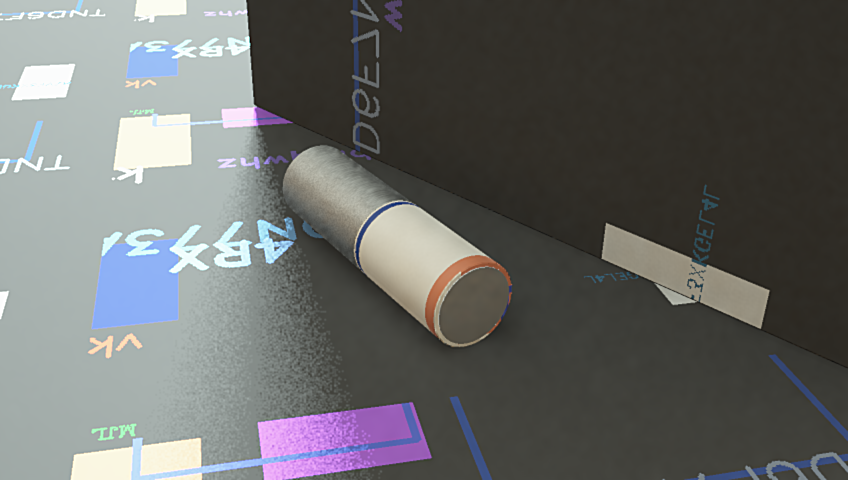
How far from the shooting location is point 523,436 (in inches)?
6.31

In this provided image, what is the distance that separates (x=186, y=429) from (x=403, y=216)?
6.0cm

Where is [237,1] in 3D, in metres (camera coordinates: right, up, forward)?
(-0.080, 0.102, 0.403)

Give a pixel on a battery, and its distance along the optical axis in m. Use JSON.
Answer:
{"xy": [399, 246], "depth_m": 0.185}

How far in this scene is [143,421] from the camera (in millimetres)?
162

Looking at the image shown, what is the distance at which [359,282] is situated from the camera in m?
0.20

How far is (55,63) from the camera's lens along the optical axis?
0.33 meters

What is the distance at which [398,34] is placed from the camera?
0.773 feet

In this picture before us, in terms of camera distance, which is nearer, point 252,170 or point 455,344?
point 455,344

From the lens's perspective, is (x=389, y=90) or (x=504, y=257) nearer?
(x=504, y=257)

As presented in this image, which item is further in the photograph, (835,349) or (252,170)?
(252,170)

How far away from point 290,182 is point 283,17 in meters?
0.07

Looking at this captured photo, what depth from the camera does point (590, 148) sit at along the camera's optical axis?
8.04 inches

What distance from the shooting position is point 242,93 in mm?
304

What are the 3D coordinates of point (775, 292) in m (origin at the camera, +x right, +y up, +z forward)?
(0.069, -0.010, 0.184)

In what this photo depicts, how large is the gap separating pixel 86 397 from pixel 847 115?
142 mm

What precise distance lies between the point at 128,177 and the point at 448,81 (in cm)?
8.9

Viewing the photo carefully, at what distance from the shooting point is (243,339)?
184 mm
